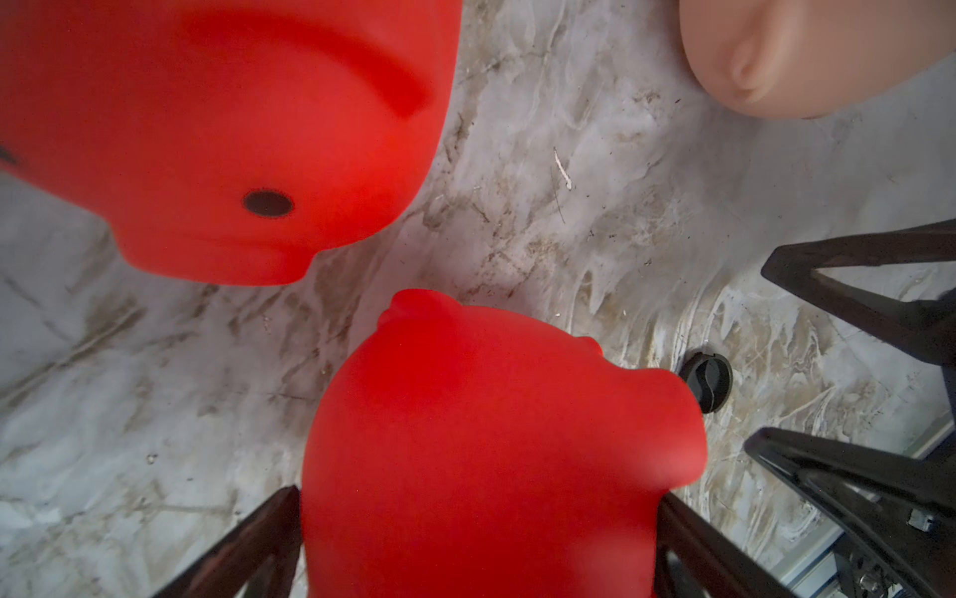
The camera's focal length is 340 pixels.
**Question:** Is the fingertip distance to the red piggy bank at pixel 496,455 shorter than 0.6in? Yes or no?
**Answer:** no

